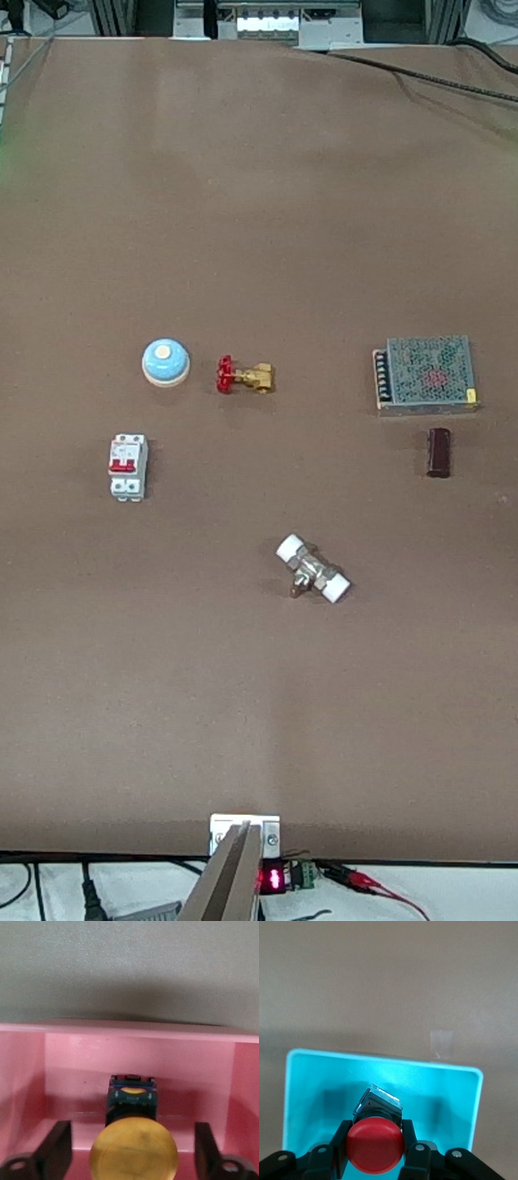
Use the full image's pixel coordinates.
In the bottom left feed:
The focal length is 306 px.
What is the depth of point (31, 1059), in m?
0.177
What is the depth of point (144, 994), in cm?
20.1
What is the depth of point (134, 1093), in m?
0.167
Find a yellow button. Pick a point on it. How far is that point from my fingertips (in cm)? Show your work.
Where the fingertips would meet: pixel (135, 1137), depth ≈ 16.4 cm
Yellow button: pixel (134, 1162), depth ≈ 13.1 cm
Forward = object depth - fingertip depth = 13.1 - 16.4 = -3.3 cm
Right of the fingertips ≈ 0.2 cm
Down from the fingertips ≈ -0.1 cm
Straight-line distance = √(forward² + right² + down²) = √((-3.3)² + 0.2² + (-0.1)²) = 3.3 cm
